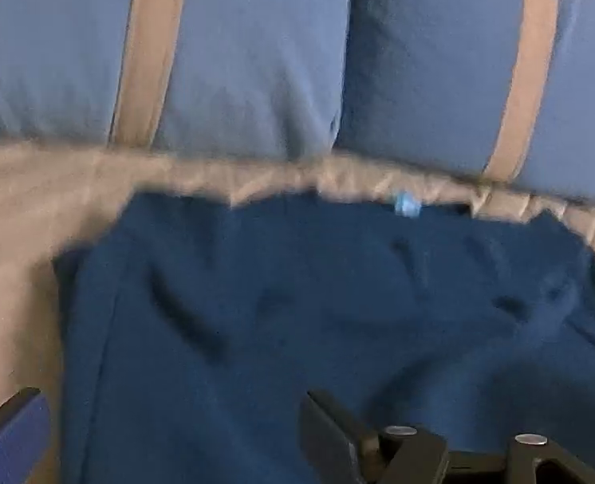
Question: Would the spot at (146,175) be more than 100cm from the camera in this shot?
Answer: Nope.

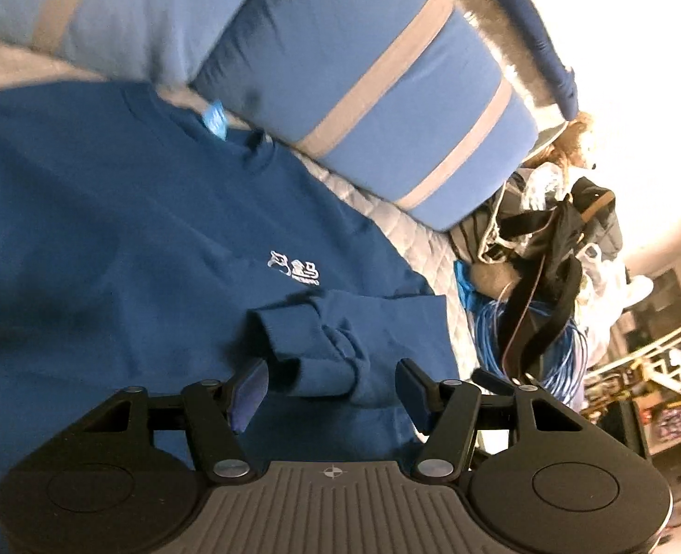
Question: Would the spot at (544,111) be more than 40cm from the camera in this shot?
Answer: Yep.

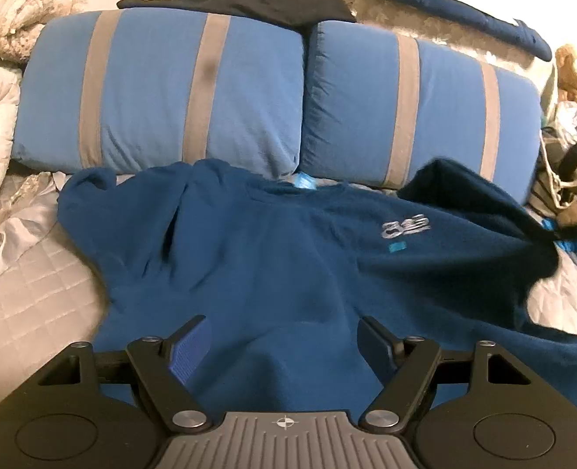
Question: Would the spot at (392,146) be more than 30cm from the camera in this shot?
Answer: Yep.

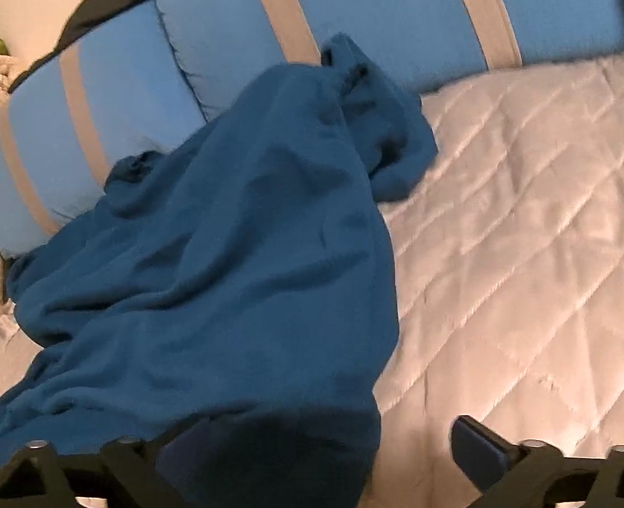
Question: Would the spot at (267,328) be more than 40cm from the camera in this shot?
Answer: Nope.

